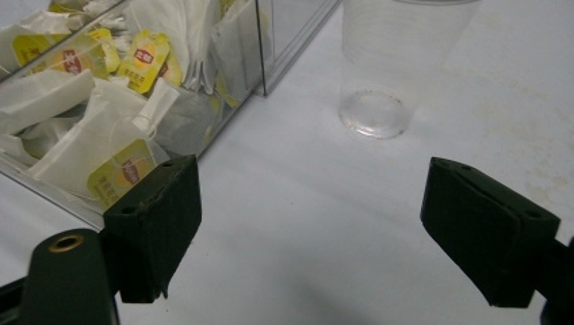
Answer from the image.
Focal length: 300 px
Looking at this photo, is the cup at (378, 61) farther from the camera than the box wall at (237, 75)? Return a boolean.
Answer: false
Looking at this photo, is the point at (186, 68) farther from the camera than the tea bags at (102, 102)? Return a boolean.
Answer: true
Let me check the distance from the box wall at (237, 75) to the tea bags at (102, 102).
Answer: 8.0 centimeters
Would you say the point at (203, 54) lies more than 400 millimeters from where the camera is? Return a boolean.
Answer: false
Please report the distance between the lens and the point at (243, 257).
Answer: 15.1 centimeters
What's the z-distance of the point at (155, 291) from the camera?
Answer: 6.7 centimeters
